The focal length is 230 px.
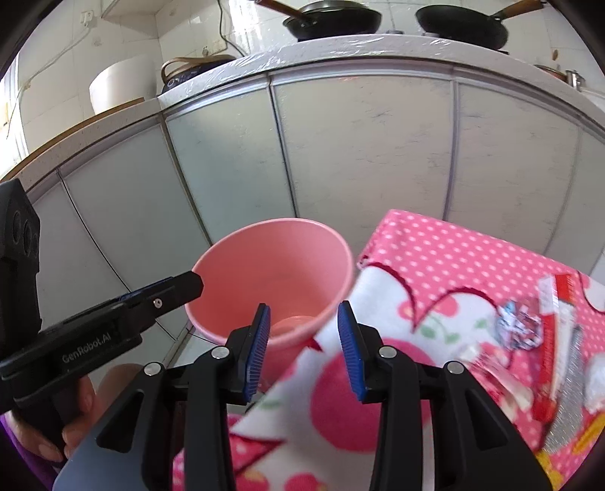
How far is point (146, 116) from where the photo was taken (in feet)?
1.53

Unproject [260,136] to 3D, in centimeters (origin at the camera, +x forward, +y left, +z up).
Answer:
(50.8, 10.4, 27.1)

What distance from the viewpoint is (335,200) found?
0.57 metres

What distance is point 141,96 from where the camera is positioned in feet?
1.77

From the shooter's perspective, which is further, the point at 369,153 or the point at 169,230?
the point at 169,230

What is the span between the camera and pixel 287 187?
22.96 inches

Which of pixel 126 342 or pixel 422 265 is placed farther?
pixel 422 265

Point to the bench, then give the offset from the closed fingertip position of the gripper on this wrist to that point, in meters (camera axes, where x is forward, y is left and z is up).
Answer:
(434, 264), offset (0.117, -0.155, 0.018)

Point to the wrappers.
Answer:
(548, 340)

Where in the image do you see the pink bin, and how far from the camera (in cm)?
(272,279), 42.5 cm

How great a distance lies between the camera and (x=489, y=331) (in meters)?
0.17

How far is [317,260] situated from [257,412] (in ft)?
0.84

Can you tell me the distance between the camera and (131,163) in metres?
0.47

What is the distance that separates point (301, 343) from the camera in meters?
0.21

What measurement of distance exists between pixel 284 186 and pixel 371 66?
0.36 m

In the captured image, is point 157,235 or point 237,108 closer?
point 237,108

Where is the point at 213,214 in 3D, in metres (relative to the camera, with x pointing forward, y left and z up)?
(0.730, 0.298, 0.115)

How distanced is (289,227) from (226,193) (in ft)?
1.25

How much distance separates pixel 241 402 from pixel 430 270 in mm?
246

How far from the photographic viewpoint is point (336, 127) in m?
0.45
